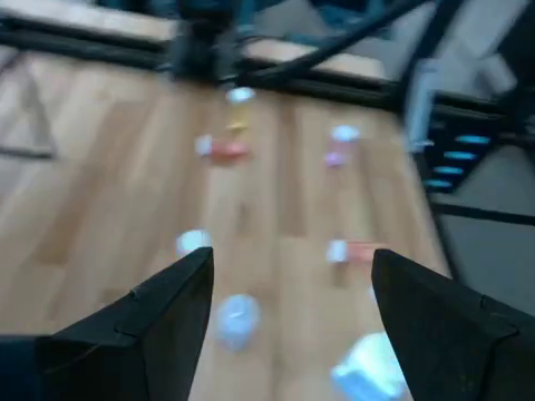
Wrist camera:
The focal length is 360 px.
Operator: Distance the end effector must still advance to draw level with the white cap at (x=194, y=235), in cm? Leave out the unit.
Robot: 22.8
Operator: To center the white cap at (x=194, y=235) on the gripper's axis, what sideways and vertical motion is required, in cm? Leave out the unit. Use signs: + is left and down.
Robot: (+8.3, +9.6)
